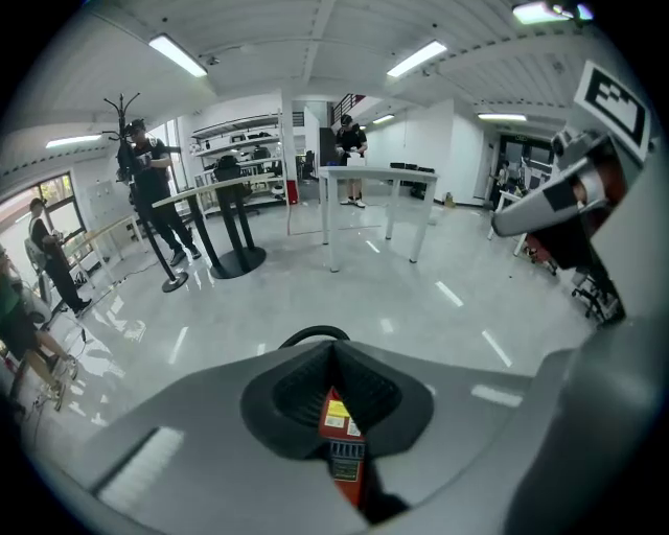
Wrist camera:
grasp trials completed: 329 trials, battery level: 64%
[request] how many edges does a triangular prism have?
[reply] a triangular prism has nine edges.
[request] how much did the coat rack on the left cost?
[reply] can't tell from the photo
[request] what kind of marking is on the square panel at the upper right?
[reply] a black and white blocky marker pattern
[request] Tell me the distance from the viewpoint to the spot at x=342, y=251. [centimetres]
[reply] 138.2 centimeters
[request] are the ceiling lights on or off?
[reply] the ceiling lights are on.
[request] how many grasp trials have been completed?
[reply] 329 trials
